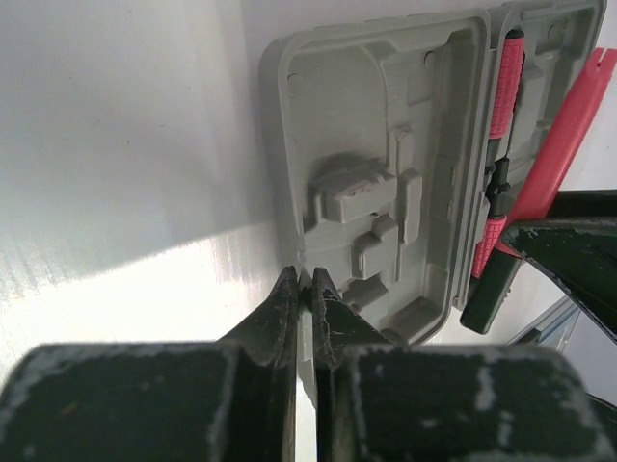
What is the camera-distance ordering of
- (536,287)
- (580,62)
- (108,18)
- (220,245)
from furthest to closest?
(536,287) → (580,62) → (220,245) → (108,18)

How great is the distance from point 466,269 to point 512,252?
7.1cm

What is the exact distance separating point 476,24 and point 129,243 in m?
0.172

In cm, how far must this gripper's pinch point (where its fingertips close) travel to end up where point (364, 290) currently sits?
7.1

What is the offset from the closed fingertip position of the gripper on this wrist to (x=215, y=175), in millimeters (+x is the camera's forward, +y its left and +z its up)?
(-7, 34, 40)

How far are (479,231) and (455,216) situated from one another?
42mm

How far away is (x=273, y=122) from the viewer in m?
0.128

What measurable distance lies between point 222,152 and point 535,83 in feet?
0.657

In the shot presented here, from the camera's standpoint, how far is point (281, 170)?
135mm

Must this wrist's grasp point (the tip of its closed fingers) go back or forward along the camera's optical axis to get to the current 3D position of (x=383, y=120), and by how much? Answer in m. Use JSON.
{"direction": "forward", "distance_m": 0.026}

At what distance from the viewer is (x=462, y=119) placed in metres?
0.194

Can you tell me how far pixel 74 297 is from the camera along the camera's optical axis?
12.7 centimetres

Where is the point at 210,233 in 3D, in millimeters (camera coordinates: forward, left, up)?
(150, 40, -1)

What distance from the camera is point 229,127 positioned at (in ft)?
0.454

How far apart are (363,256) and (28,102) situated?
0.144 metres

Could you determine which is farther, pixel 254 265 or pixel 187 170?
pixel 254 265

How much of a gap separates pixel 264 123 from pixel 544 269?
143 mm

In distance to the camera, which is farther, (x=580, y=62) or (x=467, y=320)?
(x=580, y=62)

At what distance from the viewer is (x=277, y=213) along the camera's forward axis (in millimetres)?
160

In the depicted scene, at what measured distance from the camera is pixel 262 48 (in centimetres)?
13.4

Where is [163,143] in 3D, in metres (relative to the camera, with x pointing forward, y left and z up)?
(0.126, 0.050, 0.030)

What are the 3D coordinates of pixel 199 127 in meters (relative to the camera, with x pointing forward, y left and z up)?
(0.131, 0.039, 0.037)

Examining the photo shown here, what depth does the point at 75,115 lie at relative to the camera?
0.354 ft

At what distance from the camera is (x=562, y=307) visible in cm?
56.4

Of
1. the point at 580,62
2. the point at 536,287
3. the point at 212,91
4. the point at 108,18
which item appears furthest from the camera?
the point at 536,287

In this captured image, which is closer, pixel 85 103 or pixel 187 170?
pixel 85 103

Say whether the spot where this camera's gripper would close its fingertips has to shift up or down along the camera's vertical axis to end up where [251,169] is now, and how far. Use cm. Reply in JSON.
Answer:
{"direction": "up", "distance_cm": 4.3}
